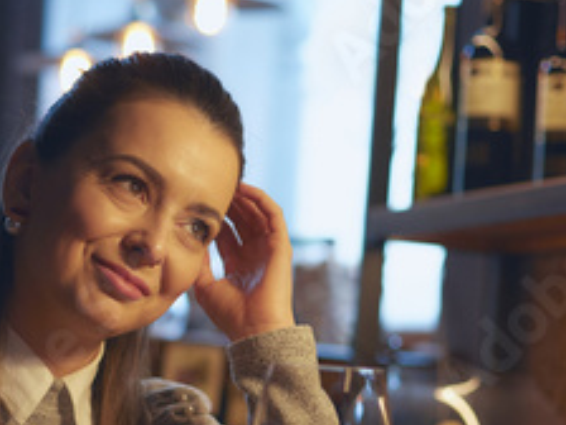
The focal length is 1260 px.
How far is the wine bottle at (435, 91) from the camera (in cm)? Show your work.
Edges: (445, 7), (430, 198)
Real span: about 30.2 cm
Span in the image = sqrt((445 - 430)^2 + (198 - 7)^2) = 192 px
Depth = focal length * real span / span in the image = 1260 * 30.2 / 192 = 198.2 cm
